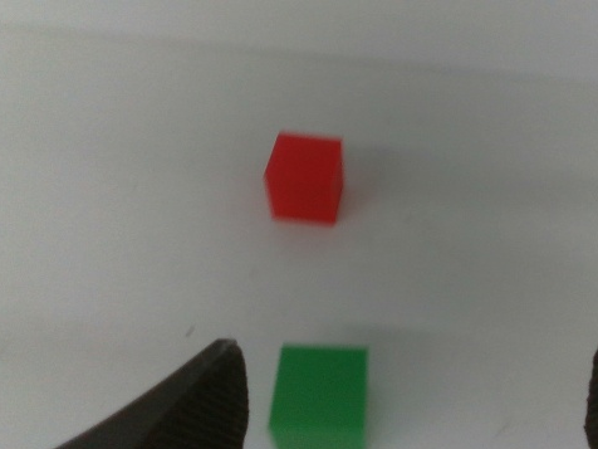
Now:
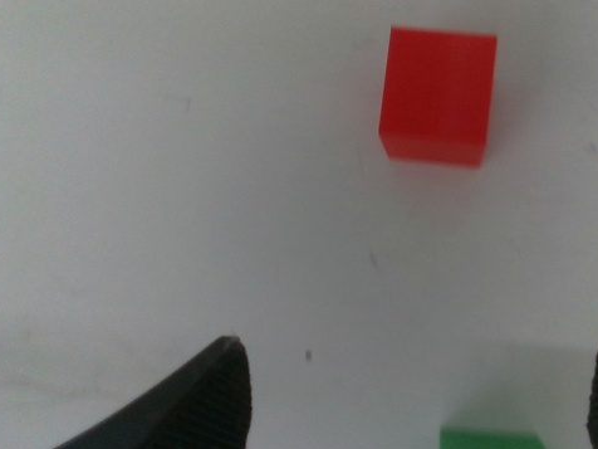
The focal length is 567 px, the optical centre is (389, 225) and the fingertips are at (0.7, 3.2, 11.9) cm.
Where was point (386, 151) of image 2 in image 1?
[270, 200]
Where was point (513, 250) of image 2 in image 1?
[355, 270]
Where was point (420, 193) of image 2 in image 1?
[291, 236]
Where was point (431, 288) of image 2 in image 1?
[294, 289]
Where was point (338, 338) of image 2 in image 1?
[219, 320]
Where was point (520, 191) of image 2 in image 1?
[361, 239]
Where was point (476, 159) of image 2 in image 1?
[332, 218]
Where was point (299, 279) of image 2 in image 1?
[198, 280]
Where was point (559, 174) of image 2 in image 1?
[388, 230]
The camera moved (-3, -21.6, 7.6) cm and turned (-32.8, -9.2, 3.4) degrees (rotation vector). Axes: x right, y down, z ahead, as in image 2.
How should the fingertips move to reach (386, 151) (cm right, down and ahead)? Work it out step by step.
Match in image 1: (270, 200)
Lens distortion: small
Corrected for the turn = (270, 200) rotated by (32.8, 9.2, -3.4) degrees = (337, -165)
Parallax in y = -165 - 151 = -316 px
Pixels from centre = -165 - 225 = -390 px
Depth = (focal length × move down - pixels from centre × move ahead) / parallax = (567 × (-21.6) - (-390) × 7.6) / (-316) = (-12247.2 - (-2964)) / (-316) = -9283.2 / (-316) = 29.4 cm
Right of the camera = (x - centre x) × depth / focal length = (386 - 389) × 29.4 / 567 = -0.2 cm
Down from the camera = (y - centre y) × depth / focal length = (151 - 225) × 29.4 / 567 = -3.8 cm
Offset = (right, down, depth) - fingertips = (-0.2, -3.8, 29.4) - (0.7, 3.2, 11.9) = (-0.9, -7.0, 17.5) cm
Between the fingers? no
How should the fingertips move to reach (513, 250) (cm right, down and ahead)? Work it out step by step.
Match in image 1: (355, 270)
Lens distortion: small
Corrected for the turn = (355, 270) rotated by (32.8, 9.2, -3.4) degrees = (443, -82)
Parallax in y = -82 - 250 = -332 px
Pixels from centre = -82 - 225 = -307 px
Depth = (focal length × move down - pixels from centre × move ahead) / parallax = (567 × (-21.6) - (-307) × 7.6) / (-332) = (-12247.2 - (-2333.2)) / (-332) = -9914 / (-332) = 29.9 cm
Right of the camera = (x - centre x) × depth / focal length = (513 - 389) × 29.9 / 567 = 6.5 cm
Down from the camera = (y - centre y) × depth / focal length = (250 - 225) × 29.9 / 567 = 1.3 cm
Offset = (right, down, depth) - fingertips = (6.5, 1.3, 29.9) - (0.7, 3.2, 11.9) = (5.8, -1.9, 18.0) cm
Between the fingers? no
